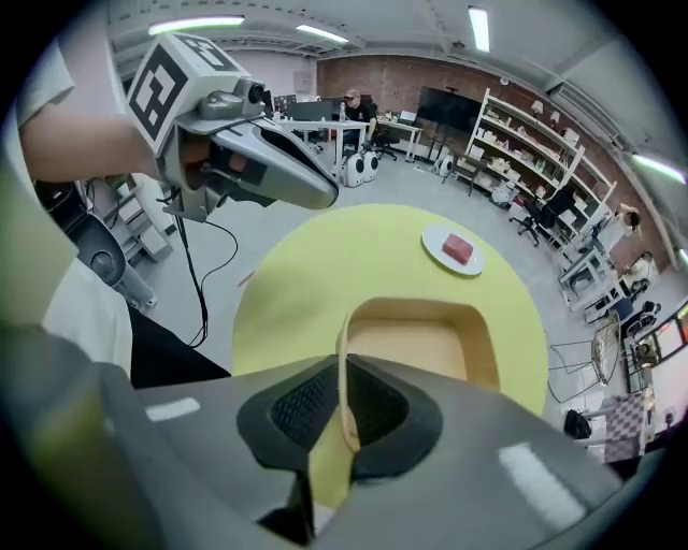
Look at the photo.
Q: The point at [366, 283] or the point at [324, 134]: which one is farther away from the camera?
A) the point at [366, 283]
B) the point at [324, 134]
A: B)
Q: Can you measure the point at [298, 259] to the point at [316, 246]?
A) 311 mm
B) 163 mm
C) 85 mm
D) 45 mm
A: D)
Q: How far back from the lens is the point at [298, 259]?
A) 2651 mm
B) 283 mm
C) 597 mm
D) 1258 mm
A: B)
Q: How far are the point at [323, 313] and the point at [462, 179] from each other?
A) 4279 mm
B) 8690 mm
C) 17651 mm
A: A)
